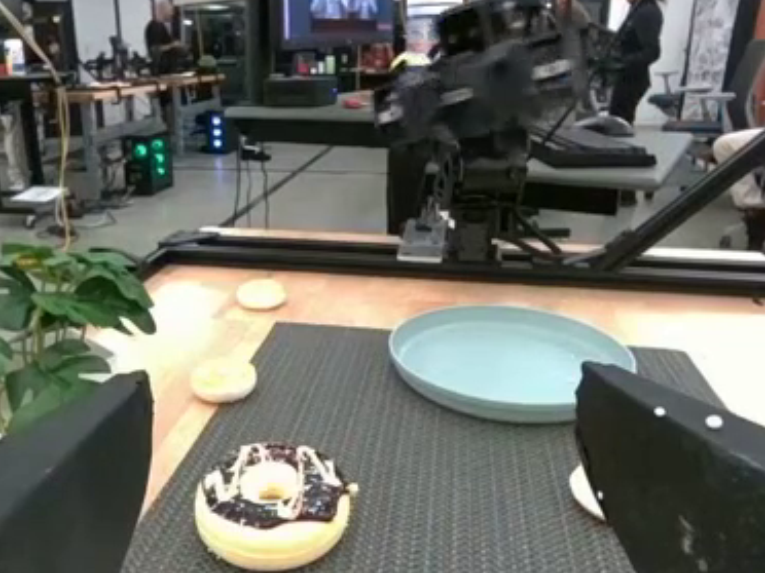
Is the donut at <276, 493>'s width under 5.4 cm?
no
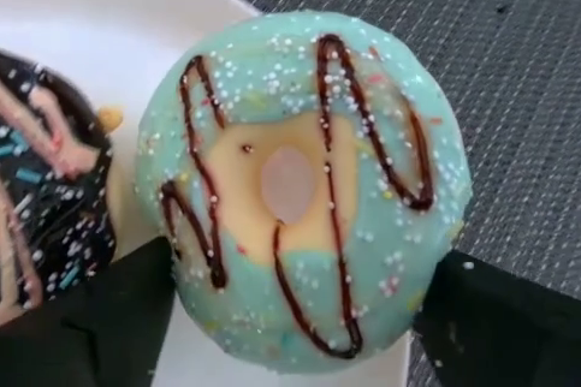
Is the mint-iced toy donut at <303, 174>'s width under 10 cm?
yes
